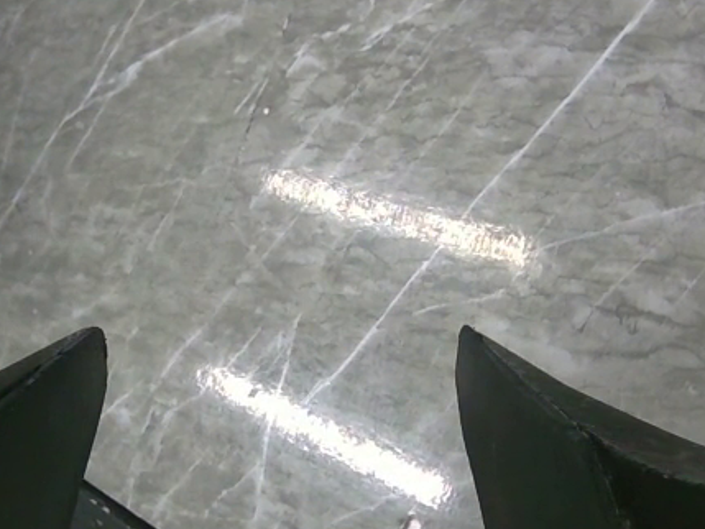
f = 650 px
Need depth of the surface at (x=129, y=424) from the camera.
A: 38.8 cm
B: 20.6 cm
C: 73.3 cm
D: 138.4 cm
Answer: A
Give me the range from the camera to the surface at (x=221, y=513).
A: 23.2 cm
B: 35.3 cm
Answer: B
Please tell me the depth of the surface at (x=68, y=104) as seen from the camera.
A: 15.3 cm
B: 79.4 cm
C: 26.5 cm
D: 45.9 cm
Answer: D
Quick one: depth of the surface at (x=337, y=460)?
A: 16.4 cm
B: 23.3 cm
C: 33.2 cm
D: 11.5 cm
Answer: C
I want to know how far the surface at (x=437, y=278) is from the surface at (x=602, y=496).
A: 45.1 cm
B: 80.9 cm
C: 25.1 cm
Answer: C
